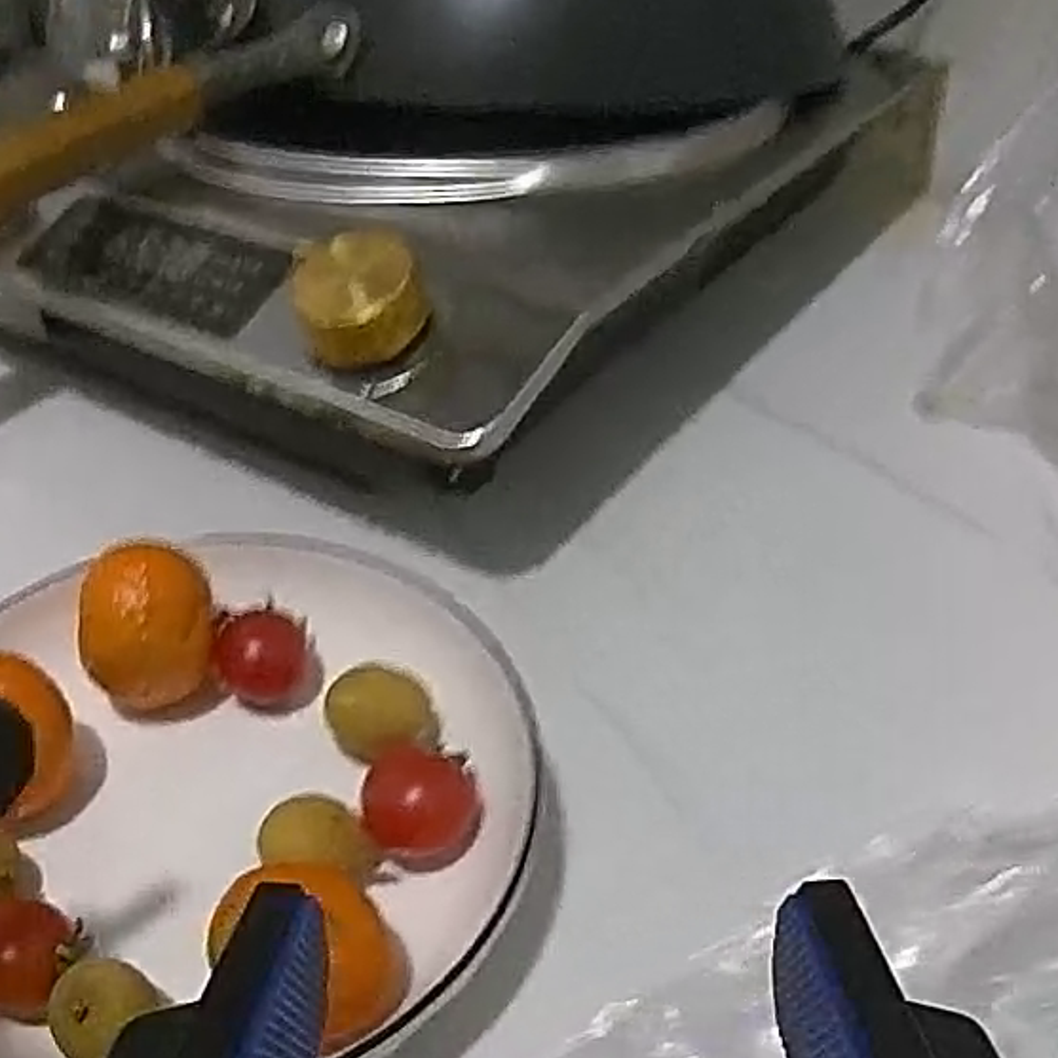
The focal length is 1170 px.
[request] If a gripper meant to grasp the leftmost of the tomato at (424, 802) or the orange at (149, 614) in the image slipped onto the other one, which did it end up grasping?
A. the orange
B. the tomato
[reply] B
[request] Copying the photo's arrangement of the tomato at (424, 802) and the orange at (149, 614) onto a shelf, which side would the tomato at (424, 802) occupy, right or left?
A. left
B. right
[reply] B
